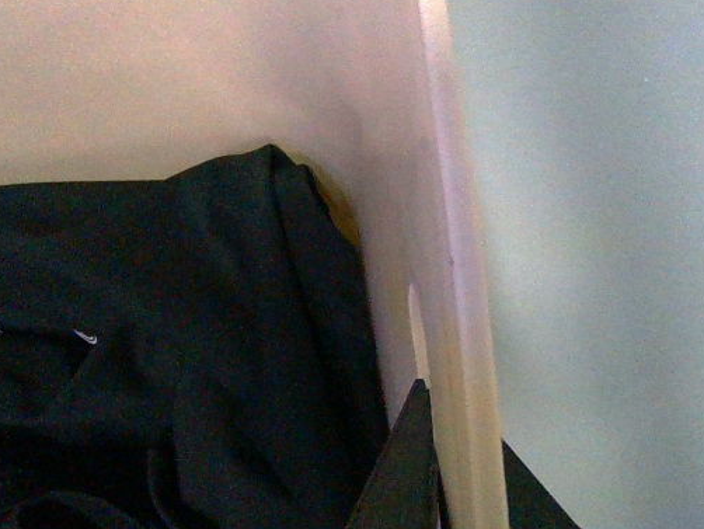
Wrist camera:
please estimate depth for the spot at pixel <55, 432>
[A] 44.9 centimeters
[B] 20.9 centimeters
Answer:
B
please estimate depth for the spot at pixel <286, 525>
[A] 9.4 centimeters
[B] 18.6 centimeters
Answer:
B
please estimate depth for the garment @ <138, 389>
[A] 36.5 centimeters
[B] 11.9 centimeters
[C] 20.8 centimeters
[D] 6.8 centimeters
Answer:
C
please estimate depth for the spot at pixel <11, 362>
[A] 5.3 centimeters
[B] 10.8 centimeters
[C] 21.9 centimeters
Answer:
C
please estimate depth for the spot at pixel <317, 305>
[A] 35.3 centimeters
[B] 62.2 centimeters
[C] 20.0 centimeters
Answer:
C
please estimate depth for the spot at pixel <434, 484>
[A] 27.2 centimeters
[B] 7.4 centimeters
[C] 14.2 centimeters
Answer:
B
